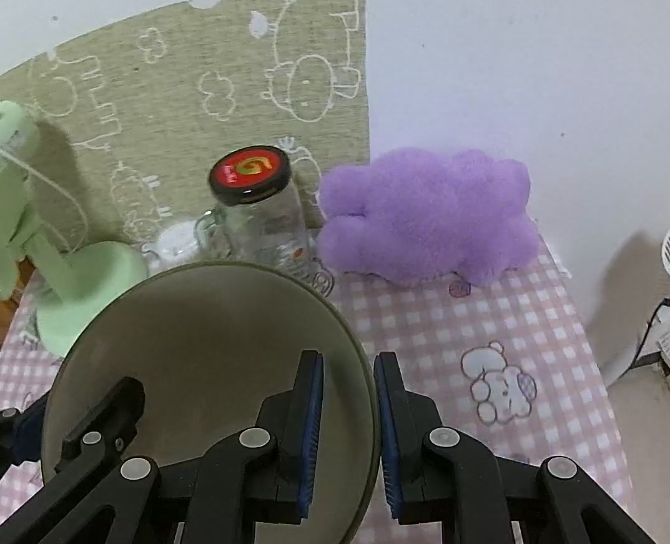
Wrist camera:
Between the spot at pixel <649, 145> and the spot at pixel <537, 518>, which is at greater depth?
The spot at pixel <649, 145>
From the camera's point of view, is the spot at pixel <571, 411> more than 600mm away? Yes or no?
No
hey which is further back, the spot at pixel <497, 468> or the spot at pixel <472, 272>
The spot at pixel <472, 272>
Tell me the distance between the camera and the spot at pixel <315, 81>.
328mm
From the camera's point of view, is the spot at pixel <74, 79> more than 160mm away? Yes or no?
Yes
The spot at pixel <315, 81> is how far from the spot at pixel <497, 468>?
344mm
